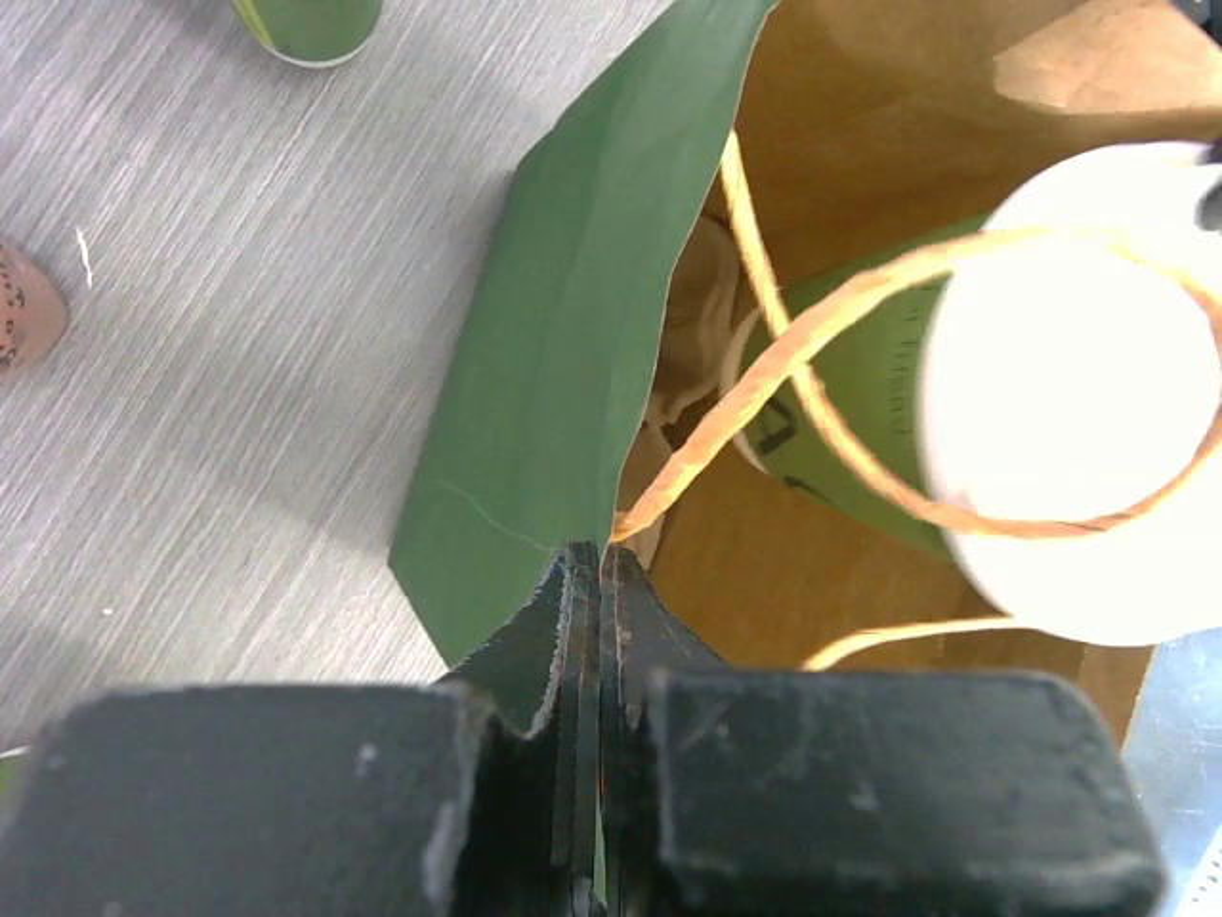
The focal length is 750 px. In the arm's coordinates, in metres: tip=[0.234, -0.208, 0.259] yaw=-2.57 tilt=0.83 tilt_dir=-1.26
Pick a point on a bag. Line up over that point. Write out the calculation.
Bag: pixel (554, 363)
Where the gripper would land: (470, 461)
Gap right in the image: about 0.003 m
Gap up in the image: about 0.040 m
Image right, in the arm's axes = (cos(yaw), sin(yaw)) = (cos(-2.57), sin(-2.57)) = (-0.841, -0.541)
Image up, in the arm's axes = (-sin(yaw), cos(yaw)) = (0.541, -0.841)
Move = gap right * image right + gap up * image up = 0.003 * (-0.841, -0.541) + 0.040 * (0.541, -0.841) = (0.019, -0.035) m
Goal = tip + move = (0.234, -0.208) + (0.019, -0.035) = (0.253, -0.243) m
Length of the move = sqrt(0.019^2 + (-0.035)^2) = 0.040 m
Already lined up (within 0.02 m)? 0.040 >= 0.02, so no
